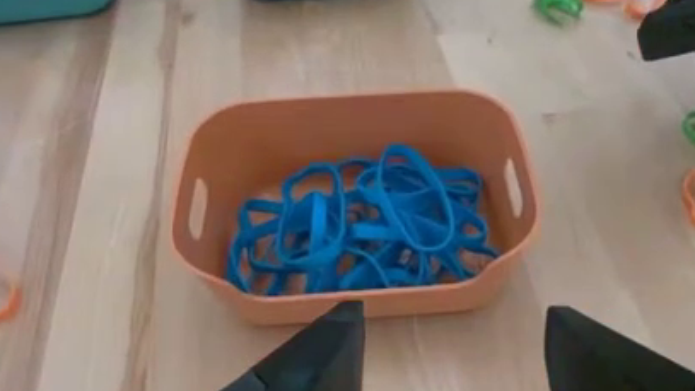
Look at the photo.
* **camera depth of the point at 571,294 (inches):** 10.3
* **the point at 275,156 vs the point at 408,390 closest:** point at 408,390
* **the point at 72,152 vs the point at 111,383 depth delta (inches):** 4.0
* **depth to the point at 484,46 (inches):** 15.7
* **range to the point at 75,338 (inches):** 10.6
